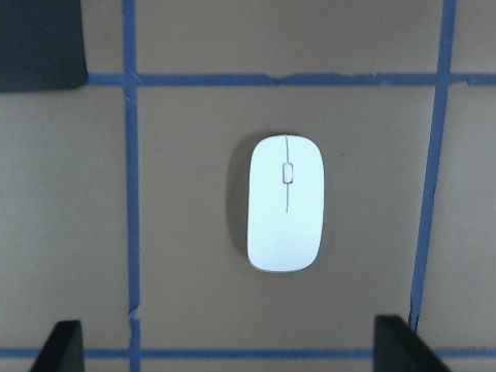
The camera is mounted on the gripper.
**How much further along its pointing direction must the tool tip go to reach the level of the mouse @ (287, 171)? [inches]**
about 7.9 inches

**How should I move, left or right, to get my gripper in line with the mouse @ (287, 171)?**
right

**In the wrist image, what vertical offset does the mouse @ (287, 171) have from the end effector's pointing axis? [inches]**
up 1.1 inches

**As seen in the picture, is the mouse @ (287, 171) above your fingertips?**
yes

